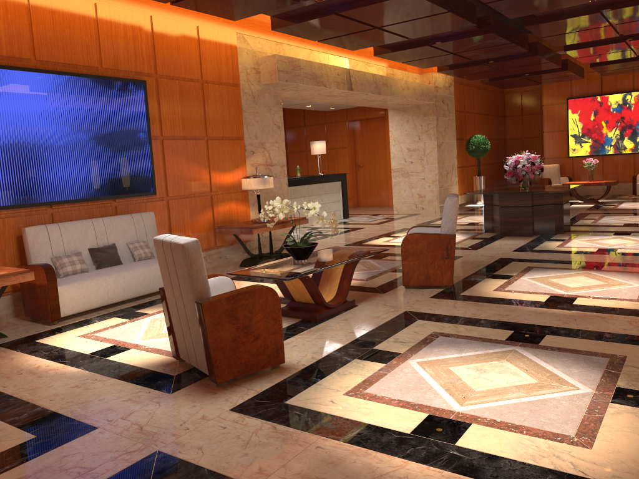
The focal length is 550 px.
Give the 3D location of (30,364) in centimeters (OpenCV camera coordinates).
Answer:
(-221, 112, 422)

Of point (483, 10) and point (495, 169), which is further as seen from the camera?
point (495, 169)

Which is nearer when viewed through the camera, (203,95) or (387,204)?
(203,95)

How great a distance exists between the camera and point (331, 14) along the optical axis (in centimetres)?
710

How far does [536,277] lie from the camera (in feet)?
19.8

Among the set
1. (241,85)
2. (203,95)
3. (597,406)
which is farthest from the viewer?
(241,85)

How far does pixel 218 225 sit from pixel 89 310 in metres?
2.61

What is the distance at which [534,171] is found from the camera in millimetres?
9272

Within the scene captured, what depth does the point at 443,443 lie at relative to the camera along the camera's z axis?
266 centimetres

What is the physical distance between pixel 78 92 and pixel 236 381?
423 centimetres

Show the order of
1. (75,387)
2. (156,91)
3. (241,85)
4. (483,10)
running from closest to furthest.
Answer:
(75,387) → (156,91) → (241,85) → (483,10)

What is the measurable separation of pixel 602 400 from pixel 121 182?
559 centimetres

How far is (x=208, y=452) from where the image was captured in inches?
107

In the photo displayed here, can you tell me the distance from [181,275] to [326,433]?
4.47ft

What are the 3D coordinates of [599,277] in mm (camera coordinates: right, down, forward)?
(2964, 634, 5856)

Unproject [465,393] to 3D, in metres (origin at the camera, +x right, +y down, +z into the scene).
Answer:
(0.84, 1.02, 3.19)

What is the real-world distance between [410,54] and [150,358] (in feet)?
25.4

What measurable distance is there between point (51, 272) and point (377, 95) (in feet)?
25.4

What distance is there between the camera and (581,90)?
16059mm

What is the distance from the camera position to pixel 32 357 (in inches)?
172

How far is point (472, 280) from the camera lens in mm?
6099

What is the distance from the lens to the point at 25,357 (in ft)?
14.5

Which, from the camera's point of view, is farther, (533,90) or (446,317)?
(533,90)
